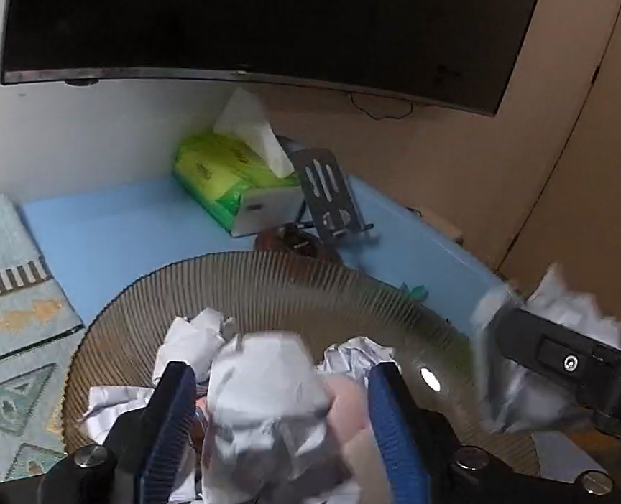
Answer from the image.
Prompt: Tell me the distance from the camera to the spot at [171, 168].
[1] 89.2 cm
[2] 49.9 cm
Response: 2

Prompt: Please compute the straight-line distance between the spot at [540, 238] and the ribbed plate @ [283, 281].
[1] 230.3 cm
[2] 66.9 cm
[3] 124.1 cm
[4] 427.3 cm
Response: 1

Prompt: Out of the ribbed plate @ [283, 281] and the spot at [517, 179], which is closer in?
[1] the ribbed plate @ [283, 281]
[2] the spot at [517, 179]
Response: 1

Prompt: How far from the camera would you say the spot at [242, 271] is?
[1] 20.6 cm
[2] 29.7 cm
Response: 2

